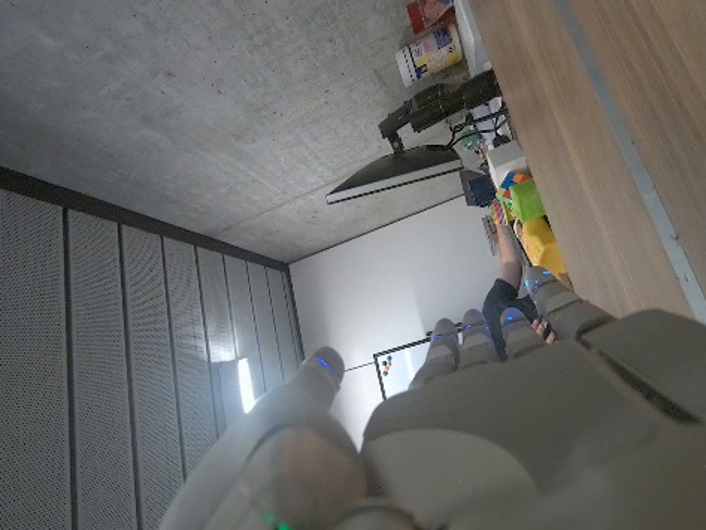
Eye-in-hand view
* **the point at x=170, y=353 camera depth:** 1.6 metres
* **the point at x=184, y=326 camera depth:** 1.7 metres
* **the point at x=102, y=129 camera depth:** 1.2 metres
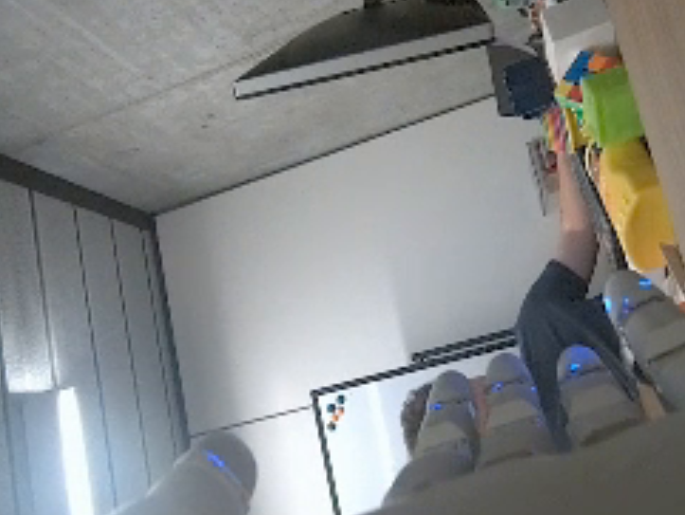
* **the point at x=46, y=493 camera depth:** 1.7 metres
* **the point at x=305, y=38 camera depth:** 1.0 metres
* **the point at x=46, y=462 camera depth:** 1.7 metres
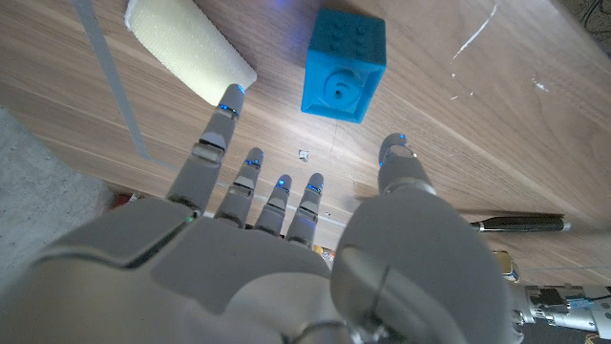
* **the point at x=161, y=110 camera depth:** 0.3 metres
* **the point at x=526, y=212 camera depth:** 0.4 metres
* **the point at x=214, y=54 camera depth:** 0.2 metres
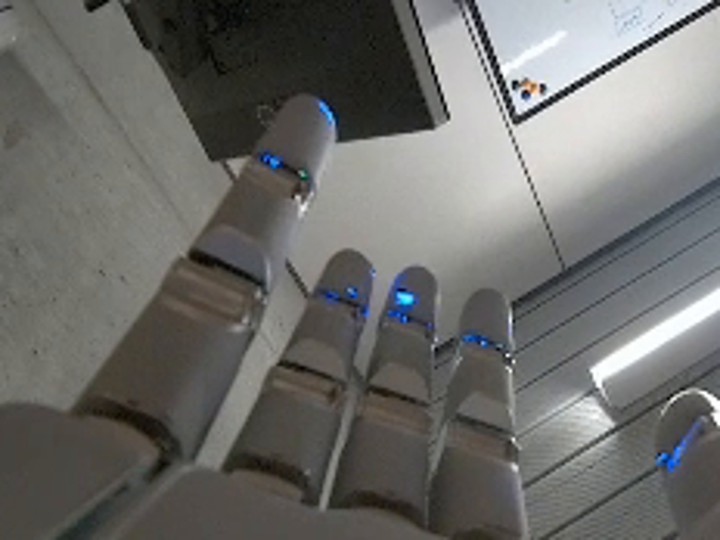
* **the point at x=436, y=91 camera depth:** 0.8 metres
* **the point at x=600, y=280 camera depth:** 2.4 metres
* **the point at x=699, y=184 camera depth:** 2.4 metres
